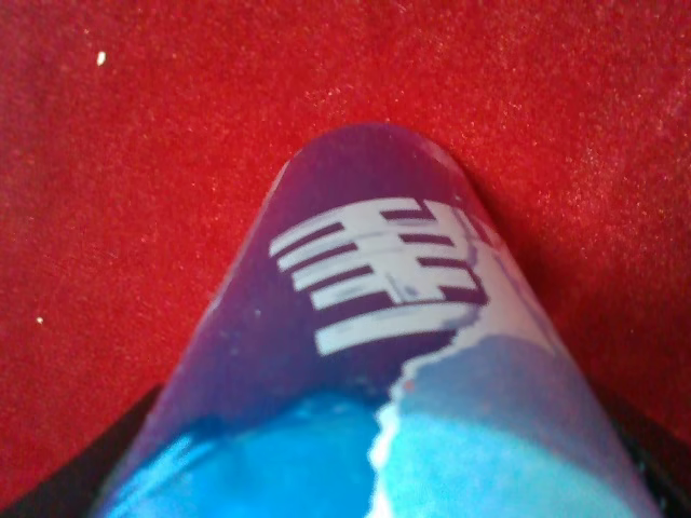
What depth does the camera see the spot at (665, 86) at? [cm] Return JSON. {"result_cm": 18.8}
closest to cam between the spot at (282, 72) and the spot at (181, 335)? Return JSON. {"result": "spot at (282, 72)"}
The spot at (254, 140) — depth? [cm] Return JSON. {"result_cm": 20.2}
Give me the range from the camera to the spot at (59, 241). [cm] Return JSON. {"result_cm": 21.9}
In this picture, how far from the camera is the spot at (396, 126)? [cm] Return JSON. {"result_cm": 19.3}
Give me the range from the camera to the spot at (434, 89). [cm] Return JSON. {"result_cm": 19.3}
